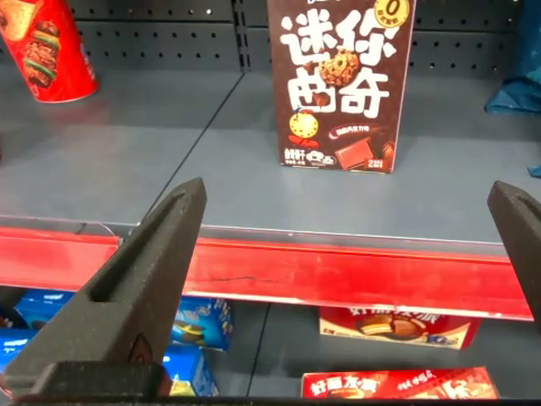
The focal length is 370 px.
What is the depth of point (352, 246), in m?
0.248
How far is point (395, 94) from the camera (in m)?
0.261
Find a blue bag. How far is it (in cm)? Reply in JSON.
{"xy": [534, 94], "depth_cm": 37.6}
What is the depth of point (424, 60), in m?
0.462
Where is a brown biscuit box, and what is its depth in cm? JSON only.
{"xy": [339, 40], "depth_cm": 23.9}
